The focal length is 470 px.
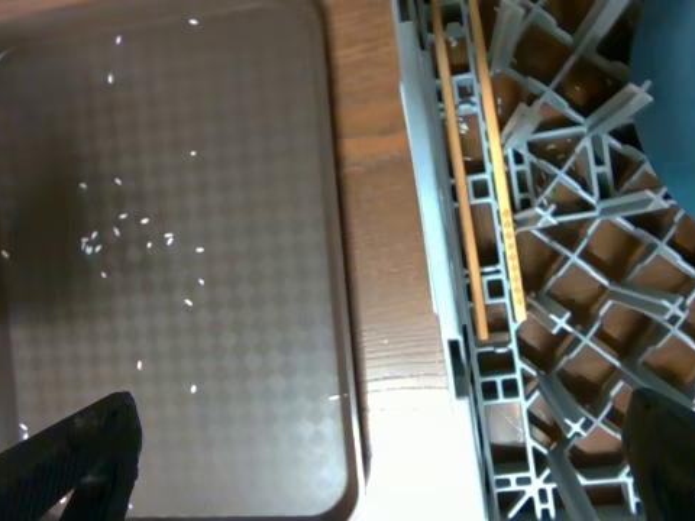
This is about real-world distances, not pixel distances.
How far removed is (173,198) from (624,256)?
0.33m

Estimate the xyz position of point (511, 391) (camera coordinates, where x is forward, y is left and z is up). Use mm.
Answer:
(308, -111, -88)

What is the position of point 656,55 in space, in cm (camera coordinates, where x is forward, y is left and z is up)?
(22.0, -15.4, 10.2)

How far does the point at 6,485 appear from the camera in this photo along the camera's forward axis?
6.6 centimetres

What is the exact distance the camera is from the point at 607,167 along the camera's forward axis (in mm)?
284

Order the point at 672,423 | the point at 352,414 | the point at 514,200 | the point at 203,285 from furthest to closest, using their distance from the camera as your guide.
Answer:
the point at 203,285 → the point at 352,414 → the point at 514,200 → the point at 672,423

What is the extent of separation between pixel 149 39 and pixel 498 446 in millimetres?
394

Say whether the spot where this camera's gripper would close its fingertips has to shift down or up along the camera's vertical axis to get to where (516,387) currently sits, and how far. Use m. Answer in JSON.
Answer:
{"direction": "down", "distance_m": 0.051}

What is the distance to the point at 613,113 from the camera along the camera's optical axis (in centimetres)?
24.2

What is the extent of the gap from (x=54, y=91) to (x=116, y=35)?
0.224ft

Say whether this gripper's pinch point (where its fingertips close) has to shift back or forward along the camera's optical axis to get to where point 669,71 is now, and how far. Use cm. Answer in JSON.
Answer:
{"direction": "forward", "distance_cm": 12.0}

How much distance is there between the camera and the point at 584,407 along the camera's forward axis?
302mm

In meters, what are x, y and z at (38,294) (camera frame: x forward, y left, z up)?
(0.397, 0.247, -0.027)

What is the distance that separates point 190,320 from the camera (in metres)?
0.37

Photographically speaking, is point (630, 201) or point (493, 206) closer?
point (630, 201)

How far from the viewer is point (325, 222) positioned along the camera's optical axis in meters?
0.34

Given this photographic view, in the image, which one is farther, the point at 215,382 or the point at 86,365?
the point at 86,365

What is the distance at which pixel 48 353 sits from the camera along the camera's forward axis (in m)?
0.40

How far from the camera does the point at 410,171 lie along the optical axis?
32.9 cm

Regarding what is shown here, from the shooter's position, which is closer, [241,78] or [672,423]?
[672,423]

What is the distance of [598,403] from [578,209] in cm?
12.8

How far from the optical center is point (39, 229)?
15.51 inches

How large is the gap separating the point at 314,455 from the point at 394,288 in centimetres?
13.8

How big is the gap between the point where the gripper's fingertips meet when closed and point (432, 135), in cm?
17.8

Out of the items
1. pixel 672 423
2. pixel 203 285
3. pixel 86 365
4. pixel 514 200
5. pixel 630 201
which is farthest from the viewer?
pixel 86 365

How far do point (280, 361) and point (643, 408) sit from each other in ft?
0.97

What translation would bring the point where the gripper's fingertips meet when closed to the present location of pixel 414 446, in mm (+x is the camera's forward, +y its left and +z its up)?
(242, -42, -100)
